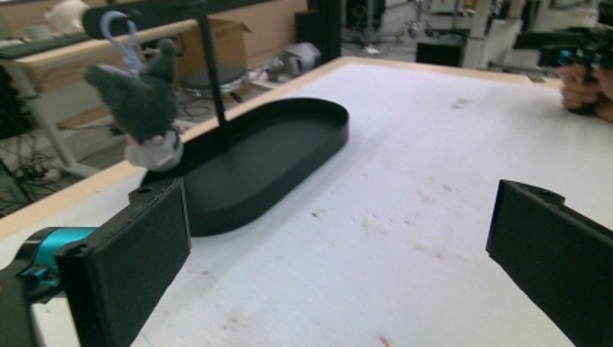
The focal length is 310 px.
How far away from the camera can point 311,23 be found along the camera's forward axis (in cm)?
317.2

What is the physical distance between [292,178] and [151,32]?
55.52 inches

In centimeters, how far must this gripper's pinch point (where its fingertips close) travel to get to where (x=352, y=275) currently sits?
15.7

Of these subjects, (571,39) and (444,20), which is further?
(444,20)

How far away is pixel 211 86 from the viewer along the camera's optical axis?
1.258 ft

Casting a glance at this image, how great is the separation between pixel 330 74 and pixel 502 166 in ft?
1.404

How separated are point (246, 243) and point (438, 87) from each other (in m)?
0.482

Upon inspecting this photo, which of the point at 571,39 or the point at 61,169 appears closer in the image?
the point at 571,39

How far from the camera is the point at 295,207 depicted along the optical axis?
322mm

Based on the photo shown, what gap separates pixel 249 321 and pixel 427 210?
0.193 m

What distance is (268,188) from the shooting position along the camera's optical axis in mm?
308

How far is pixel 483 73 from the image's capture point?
682 millimetres

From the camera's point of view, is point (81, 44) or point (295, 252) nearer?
point (295, 252)

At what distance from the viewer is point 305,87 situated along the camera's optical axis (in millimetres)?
628

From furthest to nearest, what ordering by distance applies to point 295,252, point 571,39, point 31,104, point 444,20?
point 444,20
point 31,104
point 571,39
point 295,252

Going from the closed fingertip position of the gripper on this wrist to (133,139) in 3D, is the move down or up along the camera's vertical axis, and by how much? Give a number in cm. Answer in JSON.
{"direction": "up", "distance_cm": 4.0}

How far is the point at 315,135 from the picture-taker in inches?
17.77

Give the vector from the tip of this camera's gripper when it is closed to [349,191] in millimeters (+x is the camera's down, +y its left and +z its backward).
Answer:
(14, -37, -225)

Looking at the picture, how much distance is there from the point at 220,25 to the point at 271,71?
56.3 cm

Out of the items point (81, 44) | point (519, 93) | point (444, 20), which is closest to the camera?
point (519, 93)

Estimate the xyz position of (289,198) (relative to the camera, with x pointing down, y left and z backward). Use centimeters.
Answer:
(2.8, 1.6, -33.4)

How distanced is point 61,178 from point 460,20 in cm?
476.9

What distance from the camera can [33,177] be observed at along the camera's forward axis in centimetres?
158.2

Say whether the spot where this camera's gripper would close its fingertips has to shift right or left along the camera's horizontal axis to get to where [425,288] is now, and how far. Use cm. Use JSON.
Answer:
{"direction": "right", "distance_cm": 8.0}

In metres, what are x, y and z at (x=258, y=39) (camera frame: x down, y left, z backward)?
(-1.316, 0.467, -3.095)

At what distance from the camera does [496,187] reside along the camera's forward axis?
32.8 cm

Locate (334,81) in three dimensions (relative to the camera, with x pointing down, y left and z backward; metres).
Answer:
(-0.188, -0.061, -0.650)
